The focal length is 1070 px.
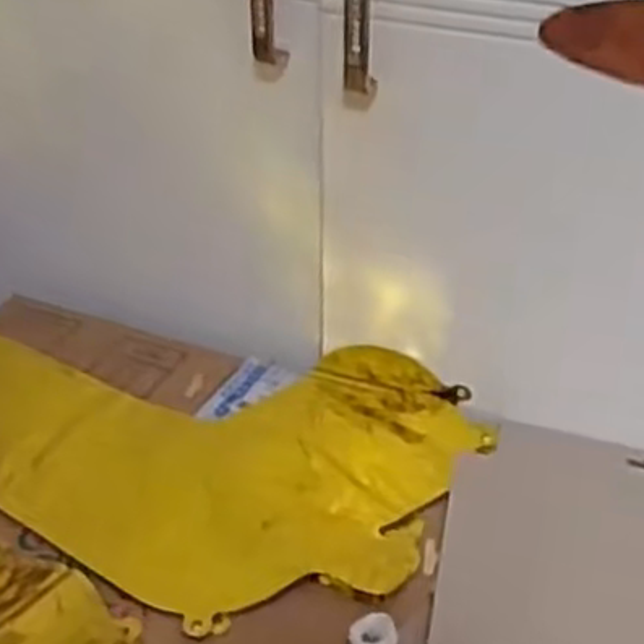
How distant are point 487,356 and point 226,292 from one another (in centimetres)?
23.1

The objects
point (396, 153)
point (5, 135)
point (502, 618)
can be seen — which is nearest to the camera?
point (502, 618)

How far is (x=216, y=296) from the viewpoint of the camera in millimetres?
868

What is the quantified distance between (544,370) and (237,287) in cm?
25.6

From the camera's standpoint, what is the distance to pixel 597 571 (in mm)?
658

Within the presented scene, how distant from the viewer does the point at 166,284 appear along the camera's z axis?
0.896 m

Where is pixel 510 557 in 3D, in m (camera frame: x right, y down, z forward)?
(0.115, 0.143, 0.657)

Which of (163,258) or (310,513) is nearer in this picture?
(310,513)

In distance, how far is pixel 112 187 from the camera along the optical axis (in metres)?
0.887

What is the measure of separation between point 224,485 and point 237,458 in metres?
0.028

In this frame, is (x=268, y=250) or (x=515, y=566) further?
(x=268, y=250)

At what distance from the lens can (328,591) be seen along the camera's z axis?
61.4cm

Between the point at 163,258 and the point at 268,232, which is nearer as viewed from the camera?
the point at 268,232

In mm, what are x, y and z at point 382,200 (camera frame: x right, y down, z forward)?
(40, -82, 722)

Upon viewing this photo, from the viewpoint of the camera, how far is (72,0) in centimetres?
83.7

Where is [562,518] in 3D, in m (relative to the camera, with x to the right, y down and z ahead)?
(0.153, 0.125, 0.685)

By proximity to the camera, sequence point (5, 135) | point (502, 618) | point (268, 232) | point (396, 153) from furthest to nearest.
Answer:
point (5, 135) → point (268, 232) → point (396, 153) → point (502, 618)

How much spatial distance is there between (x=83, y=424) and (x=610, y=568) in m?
0.358

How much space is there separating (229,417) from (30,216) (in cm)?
29.6

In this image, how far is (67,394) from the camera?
0.755 metres

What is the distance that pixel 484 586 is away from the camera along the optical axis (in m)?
0.629

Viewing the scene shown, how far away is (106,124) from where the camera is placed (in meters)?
0.872

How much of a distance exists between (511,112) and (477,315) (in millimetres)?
137
